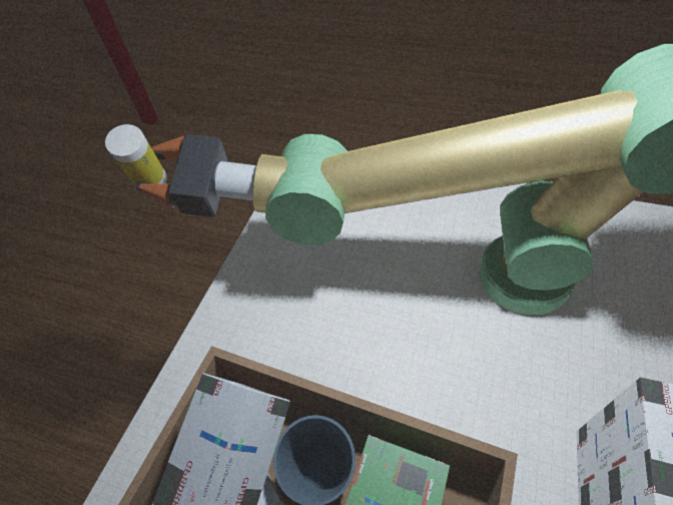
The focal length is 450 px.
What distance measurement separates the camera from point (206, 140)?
1.953 feet

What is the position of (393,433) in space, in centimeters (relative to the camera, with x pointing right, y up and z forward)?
(6.9, -22.0, 54.5)

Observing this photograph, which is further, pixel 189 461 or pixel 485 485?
pixel 485 485

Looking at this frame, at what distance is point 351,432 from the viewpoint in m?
0.57

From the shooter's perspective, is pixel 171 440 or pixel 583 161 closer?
pixel 583 161

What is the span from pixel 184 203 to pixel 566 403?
0.56 metres

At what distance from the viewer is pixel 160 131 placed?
7.438 ft

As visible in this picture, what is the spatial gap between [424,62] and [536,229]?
217.9cm

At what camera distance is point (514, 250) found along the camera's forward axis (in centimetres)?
58.0

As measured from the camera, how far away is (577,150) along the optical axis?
0.46 meters

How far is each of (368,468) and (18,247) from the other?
6.355ft

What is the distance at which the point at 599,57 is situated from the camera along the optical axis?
93.78 inches

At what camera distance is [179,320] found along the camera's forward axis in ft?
5.17

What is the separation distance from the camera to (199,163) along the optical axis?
582 mm

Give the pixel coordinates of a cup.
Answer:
[313,460]

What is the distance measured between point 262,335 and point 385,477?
276 mm

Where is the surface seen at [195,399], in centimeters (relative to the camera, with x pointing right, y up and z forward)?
(-14.8, -15.4, 46.7)

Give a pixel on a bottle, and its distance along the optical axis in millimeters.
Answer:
(134,155), 546 millimeters
